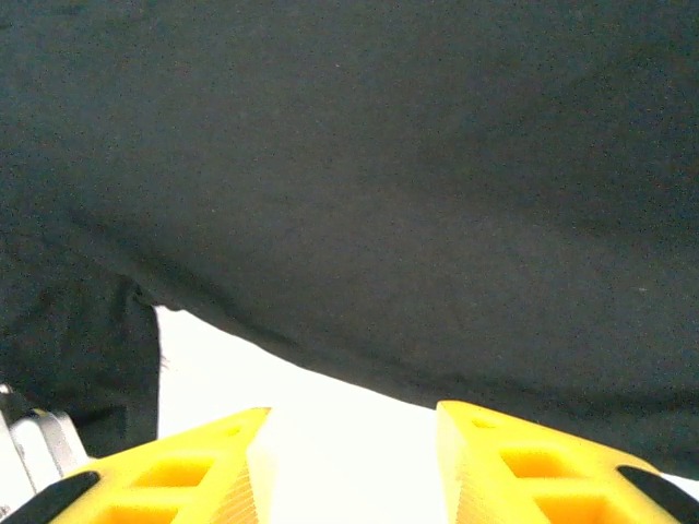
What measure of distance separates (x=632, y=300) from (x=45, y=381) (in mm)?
344

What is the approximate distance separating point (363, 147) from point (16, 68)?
0.242 m

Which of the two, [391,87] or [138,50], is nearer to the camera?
[391,87]

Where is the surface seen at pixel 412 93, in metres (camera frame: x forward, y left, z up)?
(0.208, -0.030, 0.083)

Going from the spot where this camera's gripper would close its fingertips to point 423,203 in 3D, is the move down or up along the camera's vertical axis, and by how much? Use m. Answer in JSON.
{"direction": "up", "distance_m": 0.065}

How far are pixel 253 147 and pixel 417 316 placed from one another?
127 mm

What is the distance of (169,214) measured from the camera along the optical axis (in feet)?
0.824

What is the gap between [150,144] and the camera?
0.253m

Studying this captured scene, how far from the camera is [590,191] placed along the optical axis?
189 mm

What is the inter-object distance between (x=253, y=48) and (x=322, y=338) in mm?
162

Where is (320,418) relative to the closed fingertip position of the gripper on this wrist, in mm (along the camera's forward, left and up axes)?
(143, 18, -51)

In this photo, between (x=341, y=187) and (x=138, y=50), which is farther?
(x=138, y=50)

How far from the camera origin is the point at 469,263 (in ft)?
0.679

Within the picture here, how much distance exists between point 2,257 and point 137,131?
0.140 m

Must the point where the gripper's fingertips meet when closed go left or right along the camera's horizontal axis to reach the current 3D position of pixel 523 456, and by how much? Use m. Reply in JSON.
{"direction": "right", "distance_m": 0.028}

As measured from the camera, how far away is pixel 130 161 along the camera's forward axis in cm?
25.8

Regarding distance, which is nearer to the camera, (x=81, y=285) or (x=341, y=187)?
(x=341, y=187)

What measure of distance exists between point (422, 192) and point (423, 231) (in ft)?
0.064

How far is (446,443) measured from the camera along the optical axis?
0.279 feet

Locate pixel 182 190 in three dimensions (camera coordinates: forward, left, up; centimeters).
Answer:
(24.9, 9.8, 4.2)

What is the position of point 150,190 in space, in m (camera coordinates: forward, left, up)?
(0.255, 0.121, 0.043)

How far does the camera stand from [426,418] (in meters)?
0.220

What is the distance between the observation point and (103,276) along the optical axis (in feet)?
0.883

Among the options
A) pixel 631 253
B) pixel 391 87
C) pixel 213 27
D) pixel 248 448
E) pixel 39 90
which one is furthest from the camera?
pixel 39 90

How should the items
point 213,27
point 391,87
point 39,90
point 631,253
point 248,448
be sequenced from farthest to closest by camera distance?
point 39,90
point 213,27
point 391,87
point 631,253
point 248,448

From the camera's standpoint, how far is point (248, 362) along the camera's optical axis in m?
0.247

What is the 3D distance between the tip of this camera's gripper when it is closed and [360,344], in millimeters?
131
